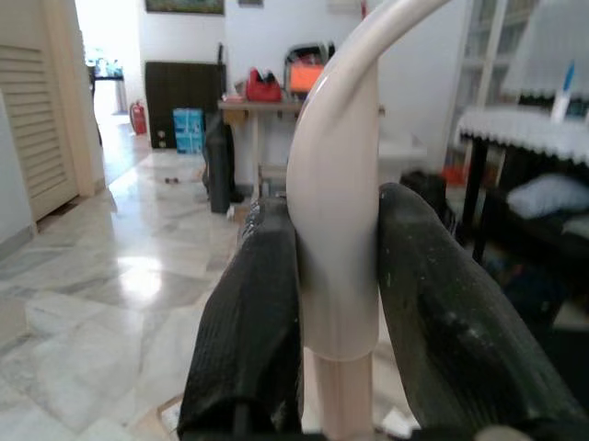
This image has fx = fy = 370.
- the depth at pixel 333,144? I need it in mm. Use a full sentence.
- The z-distance from the camera to pixel 333,144 is 75 mm.
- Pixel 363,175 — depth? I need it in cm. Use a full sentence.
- The camera sees pixel 363,175 at a depth of 7.9 cm.
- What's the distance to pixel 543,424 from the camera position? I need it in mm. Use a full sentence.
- The depth of pixel 543,424 is 77 mm.
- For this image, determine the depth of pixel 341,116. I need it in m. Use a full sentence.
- Relative to the camera, pixel 341,116 sits at a depth of 0.072 m.
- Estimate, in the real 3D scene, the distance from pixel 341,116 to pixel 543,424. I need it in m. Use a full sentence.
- The distance of pixel 341,116 from pixel 543,424 is about 0.076 m.
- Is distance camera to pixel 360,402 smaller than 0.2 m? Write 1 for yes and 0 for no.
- 1
